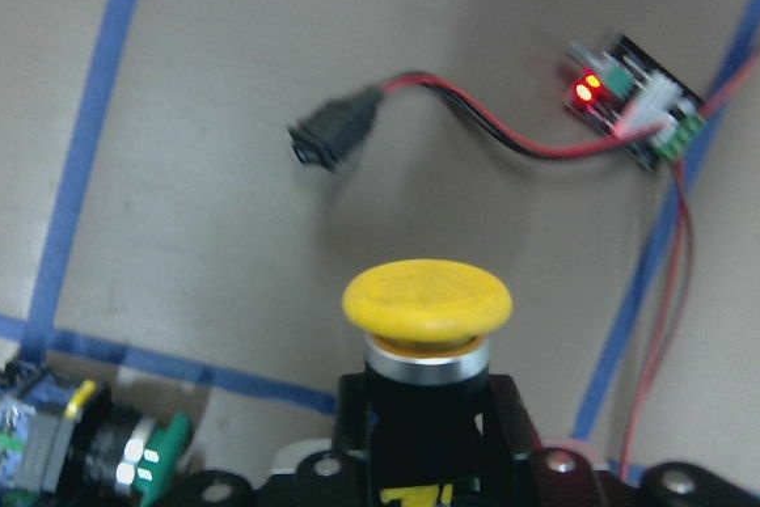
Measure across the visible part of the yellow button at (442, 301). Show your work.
Physical size ≈ 4.0 cm
Endpoints: (343, 301), (511, 301)
Apparent size = 511 − 343 = 168 px
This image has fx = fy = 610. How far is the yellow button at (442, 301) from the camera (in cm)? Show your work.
Depth = focal length × physical size ÷ apparent size = 610 × 4.0 ÷ 168 = 14.5 cm
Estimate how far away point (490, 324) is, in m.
0.139
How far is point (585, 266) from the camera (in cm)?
26.3
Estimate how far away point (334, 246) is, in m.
0.250
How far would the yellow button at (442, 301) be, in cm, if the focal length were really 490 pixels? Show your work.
Depth = focal length × physical size ÷ apparent size = 490 × 4.0 ÷ 168 = 11.7 cm
